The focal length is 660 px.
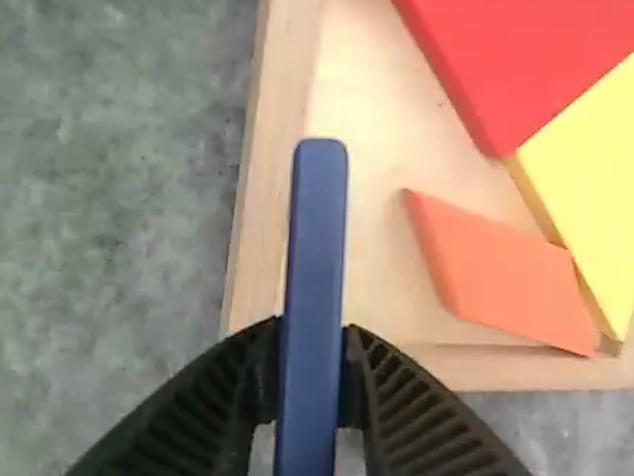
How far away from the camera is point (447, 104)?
0.160 m

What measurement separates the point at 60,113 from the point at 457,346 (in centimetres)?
11.2

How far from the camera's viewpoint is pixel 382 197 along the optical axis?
0.160 metres

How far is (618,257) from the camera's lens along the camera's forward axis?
0.585 feet

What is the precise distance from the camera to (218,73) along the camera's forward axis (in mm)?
144

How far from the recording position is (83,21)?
0.133m

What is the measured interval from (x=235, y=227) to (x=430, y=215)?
0.047m

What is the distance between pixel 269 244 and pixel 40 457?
7.1 cm

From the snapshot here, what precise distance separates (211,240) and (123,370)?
36mm

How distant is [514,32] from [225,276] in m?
0.087

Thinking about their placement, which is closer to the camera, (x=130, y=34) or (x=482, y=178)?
(x=130, y=34)

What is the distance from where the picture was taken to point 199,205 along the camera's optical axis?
150 mm

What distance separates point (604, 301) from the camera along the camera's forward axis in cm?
18.0

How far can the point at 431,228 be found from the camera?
0.160 meters

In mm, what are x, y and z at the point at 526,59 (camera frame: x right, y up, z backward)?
(49, 42, -153)

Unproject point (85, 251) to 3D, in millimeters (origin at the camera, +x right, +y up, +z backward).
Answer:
(-50, -3, -144)

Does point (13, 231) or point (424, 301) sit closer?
point (13, 231)

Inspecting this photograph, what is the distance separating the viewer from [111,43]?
0.444ft

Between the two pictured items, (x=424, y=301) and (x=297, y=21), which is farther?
(x=424, y=301)

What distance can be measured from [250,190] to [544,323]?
89 millimetres

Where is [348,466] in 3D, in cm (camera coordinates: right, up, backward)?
(0.9, -6.2, -18.2)
